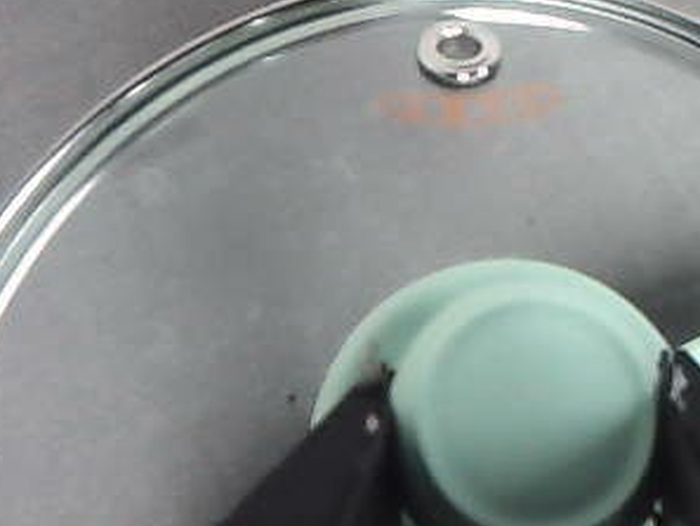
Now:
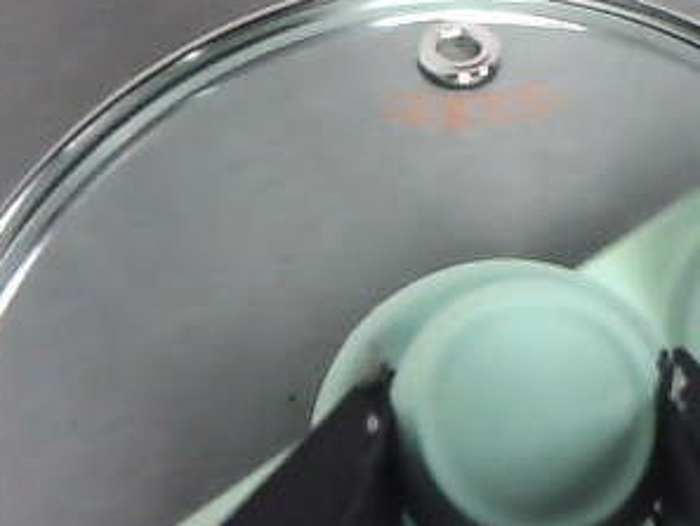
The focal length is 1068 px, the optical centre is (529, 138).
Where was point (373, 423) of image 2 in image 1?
on the gripper
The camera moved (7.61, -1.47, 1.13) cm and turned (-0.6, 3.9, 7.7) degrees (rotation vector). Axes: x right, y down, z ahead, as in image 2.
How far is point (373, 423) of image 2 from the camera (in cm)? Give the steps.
Match in image 1: it moves with the camera, so can't triangulate
Depth ≈ 10.5 cm
